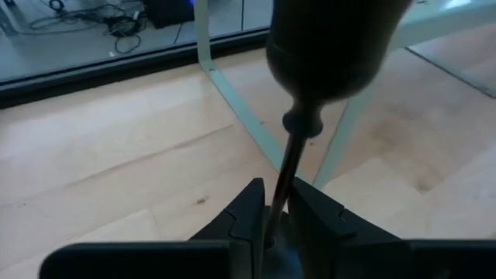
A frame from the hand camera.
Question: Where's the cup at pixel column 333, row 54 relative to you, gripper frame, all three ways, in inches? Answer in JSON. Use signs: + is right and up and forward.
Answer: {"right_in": 0.4, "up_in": 2.1, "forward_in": -1.3}

